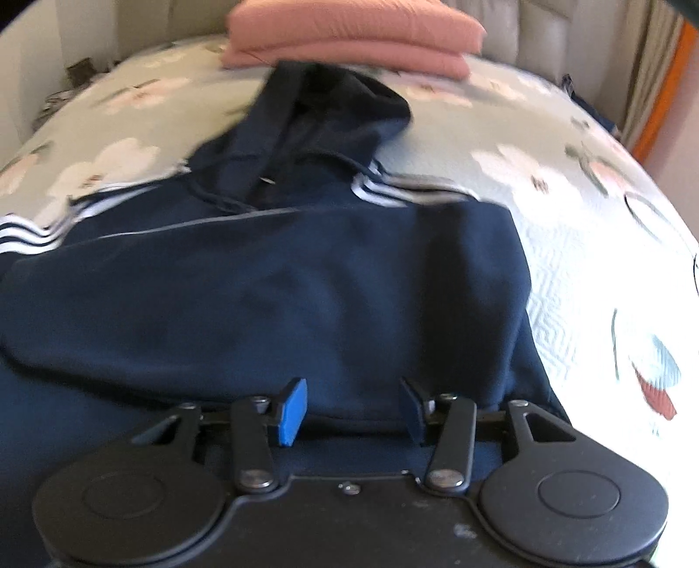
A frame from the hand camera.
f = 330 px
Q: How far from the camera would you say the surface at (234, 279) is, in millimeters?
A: Its depth is about 228 mm.
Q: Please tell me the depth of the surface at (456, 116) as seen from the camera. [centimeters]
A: Its depth is about 50 cm.
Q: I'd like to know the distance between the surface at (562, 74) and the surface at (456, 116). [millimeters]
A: Estimated: 1203 mm.
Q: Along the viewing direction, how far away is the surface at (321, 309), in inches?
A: Close to 9 in.
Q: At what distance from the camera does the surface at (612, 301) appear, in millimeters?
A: Maybe 286 mm.
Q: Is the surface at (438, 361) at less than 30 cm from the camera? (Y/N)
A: Y
